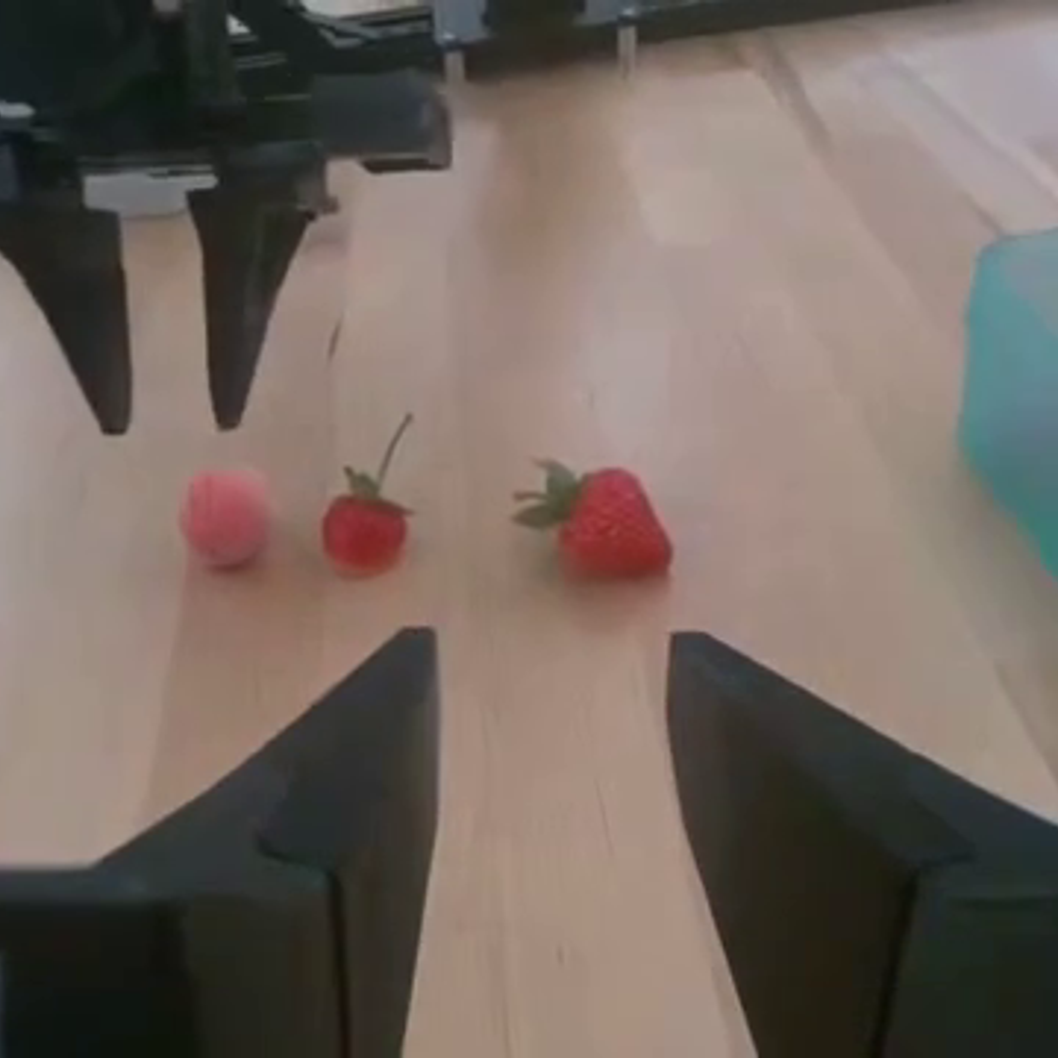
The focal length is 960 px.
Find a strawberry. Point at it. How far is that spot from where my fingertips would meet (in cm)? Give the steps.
Where the fingertips would meet: at (569, 689), depth: about 10.9 cm
Strawberry: at (615, 545), depth: about 28.4 cm
Forward = object depth - fingertip depth = 28.4 - 10.9 = 17.5 cm
Right of the fingertips: about 3.1 cm
Down from the fingertips: about -1.3 cm
Straight-line distance = sqrt(forward^2 + right^2 + down^2) = sqrt(17.5^2 + 3.1^2 + (-1.3)^2) = 17.8 cm
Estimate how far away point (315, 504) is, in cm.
33.9
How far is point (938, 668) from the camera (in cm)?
26.2
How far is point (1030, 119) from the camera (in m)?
0.473
